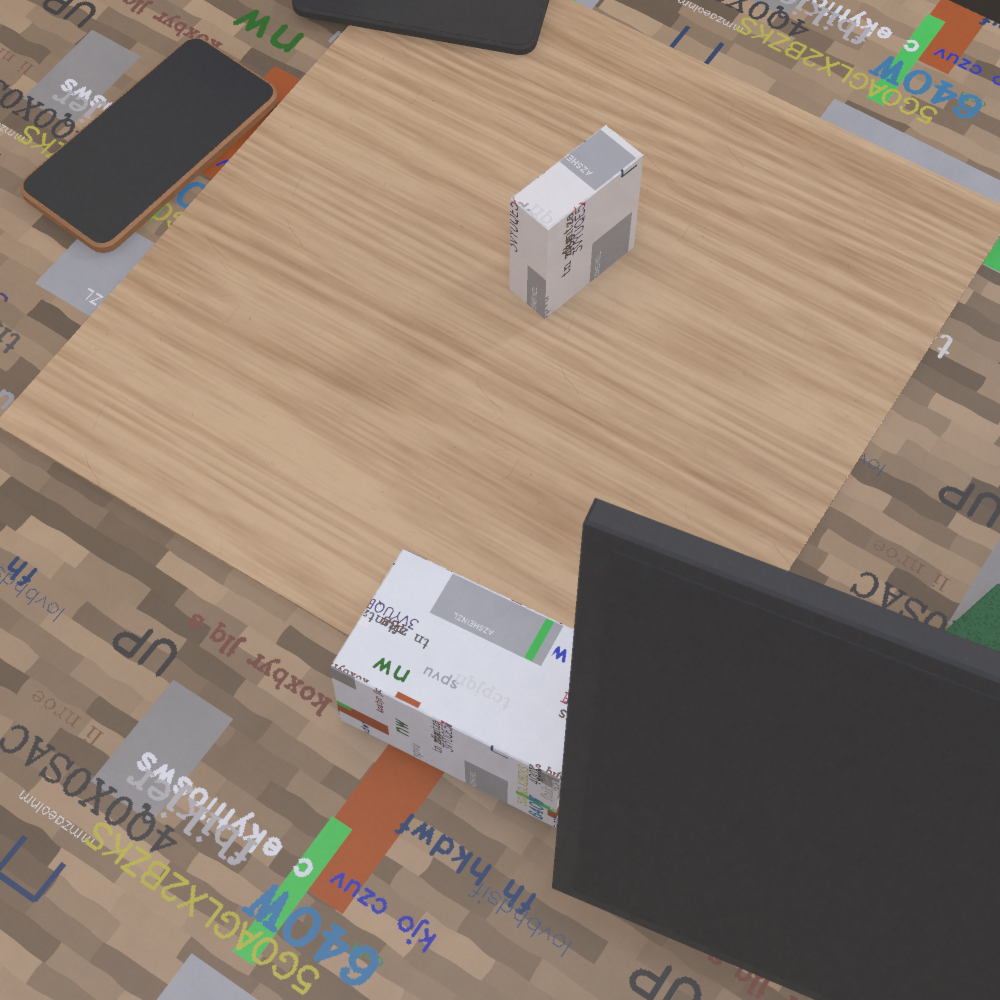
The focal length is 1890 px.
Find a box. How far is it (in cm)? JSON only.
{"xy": [574, 221], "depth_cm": 97.7}
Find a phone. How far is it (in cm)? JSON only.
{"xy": [148, 144], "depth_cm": 108.2}
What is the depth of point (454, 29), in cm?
112.1
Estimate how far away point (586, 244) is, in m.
1.006
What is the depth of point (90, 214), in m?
1.059
